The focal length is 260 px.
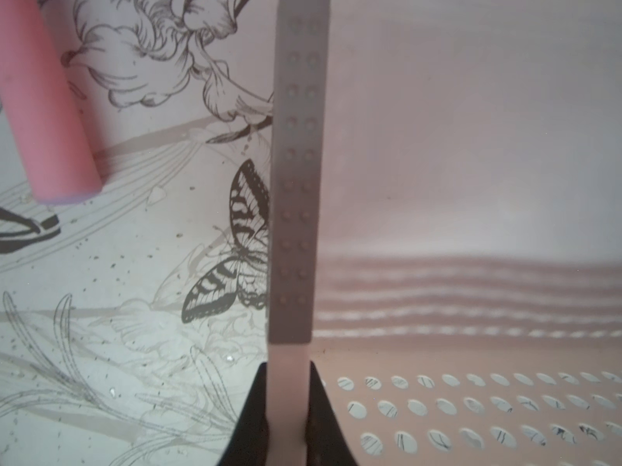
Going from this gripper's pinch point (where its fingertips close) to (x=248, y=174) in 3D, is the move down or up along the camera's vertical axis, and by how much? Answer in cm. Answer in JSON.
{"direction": "up", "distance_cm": 7.8}

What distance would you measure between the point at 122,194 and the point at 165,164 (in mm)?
27

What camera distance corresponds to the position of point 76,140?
0.103m

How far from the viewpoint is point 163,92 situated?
0.124 m

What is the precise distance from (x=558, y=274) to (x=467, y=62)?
5.35 inches

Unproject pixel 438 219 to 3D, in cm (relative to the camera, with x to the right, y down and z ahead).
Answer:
(7.3, -0.7, 16.0)

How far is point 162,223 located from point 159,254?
1.6 centimetres

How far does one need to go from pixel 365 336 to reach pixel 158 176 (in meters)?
0.147

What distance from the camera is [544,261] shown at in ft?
0.587

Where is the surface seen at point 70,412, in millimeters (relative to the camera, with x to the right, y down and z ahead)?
(-138, 96, 138)

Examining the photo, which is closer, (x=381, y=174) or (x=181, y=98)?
(x=181, y=98)

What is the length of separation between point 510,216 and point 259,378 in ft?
0.551

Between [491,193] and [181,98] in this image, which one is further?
[491,193]

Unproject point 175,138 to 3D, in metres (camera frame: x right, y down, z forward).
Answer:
(-0.070, -0.045, 0.127)

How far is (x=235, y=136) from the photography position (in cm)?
13.3

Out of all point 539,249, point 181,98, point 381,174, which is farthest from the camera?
point 539,249

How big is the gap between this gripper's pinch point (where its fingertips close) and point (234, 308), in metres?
0.063

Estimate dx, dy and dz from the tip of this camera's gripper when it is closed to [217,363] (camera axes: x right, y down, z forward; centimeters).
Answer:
(-4.6, 2.2, 5.4)

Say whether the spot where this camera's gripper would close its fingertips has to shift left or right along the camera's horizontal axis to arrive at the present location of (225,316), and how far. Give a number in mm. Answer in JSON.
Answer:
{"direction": "left", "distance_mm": 40}

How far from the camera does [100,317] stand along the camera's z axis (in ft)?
0.439

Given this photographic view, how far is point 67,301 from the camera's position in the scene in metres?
0.129

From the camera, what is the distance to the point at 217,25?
0.125 m

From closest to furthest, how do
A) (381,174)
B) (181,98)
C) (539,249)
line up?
(181,98), (381,174), (539,249)

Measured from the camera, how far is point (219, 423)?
0.156 meters

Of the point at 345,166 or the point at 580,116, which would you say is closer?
the point at 345,166

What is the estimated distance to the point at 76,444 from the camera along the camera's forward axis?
14.2 cm

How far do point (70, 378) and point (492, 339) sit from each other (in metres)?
0.255
